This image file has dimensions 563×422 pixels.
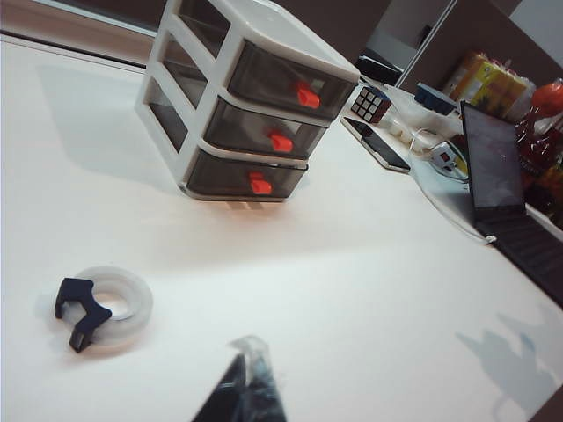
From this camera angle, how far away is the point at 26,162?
31.2 centimetres

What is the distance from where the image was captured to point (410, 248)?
1.708 feet

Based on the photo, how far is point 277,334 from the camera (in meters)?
0.30

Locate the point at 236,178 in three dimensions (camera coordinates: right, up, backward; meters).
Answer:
(-0.051, 0.033, -0.387)

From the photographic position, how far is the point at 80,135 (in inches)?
14.57

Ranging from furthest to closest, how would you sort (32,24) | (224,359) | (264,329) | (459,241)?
(459,241), (32,24), (264,329), (224,359)

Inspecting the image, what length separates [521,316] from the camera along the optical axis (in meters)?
0.52

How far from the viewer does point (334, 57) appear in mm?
388

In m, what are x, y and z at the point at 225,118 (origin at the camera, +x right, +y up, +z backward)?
(-0.054, 0.080, -0.339)

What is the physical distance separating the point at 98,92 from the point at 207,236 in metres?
0.23

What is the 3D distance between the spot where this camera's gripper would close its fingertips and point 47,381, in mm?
161

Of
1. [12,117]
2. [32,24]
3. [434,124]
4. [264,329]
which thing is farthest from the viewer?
[434,124]

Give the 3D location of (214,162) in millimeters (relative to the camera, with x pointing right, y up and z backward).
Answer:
(-67, 45, -360)

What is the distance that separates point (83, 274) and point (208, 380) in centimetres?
10.1

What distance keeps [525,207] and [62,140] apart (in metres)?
0.98

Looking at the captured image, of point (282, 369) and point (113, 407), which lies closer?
point (113, 407)

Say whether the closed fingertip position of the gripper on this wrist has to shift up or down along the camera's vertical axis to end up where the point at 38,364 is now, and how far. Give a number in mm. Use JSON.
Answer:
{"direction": "down", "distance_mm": 40}

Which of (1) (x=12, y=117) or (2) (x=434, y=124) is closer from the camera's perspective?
(1) (x=12, y=117)

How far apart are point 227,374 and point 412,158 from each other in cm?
70.8

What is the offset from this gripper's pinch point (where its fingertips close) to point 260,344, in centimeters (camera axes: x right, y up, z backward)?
(-1.1, -5.6, -18.8)

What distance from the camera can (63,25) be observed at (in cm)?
54.0

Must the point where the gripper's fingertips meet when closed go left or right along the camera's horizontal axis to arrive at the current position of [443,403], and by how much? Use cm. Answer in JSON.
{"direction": "right", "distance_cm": 13.6}

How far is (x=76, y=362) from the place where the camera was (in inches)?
8.44

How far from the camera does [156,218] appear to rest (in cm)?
33.2

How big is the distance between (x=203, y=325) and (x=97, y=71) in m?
0.37

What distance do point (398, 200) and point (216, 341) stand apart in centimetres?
43.8

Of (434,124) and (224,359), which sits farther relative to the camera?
(434,124)
